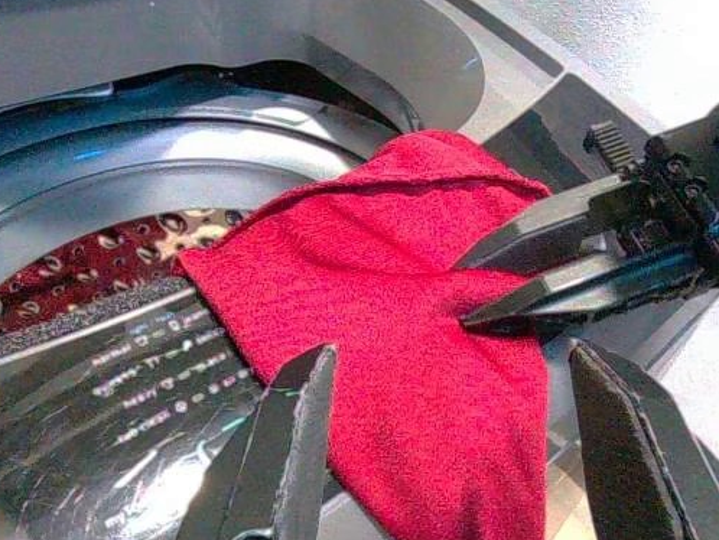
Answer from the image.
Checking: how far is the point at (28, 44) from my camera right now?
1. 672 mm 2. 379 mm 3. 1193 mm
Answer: 2.
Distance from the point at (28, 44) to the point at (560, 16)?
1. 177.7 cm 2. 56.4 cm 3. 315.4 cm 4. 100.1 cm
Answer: 2.
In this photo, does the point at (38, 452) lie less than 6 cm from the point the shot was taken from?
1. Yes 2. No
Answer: 2.
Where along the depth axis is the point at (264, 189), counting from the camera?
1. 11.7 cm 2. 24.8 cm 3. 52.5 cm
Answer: 3.
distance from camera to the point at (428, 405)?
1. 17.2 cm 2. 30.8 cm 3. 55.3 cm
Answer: 1.
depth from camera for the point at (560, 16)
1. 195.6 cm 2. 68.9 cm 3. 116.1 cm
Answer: 2.
